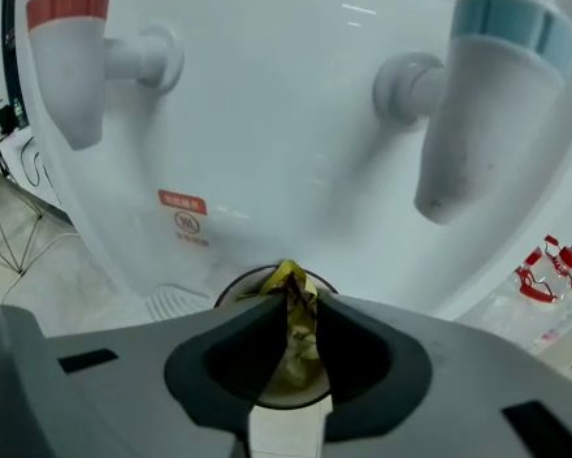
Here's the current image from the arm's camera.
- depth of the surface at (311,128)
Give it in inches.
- 3.0 inches
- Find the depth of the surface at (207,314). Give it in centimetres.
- 8.4 centimetres
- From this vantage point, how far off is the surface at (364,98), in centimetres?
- 6.4 centimetres
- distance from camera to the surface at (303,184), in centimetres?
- 9.2 centimetres
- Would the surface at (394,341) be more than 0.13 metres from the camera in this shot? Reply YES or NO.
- NO
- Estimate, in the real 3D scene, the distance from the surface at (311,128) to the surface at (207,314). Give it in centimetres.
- 9.3 centimetres
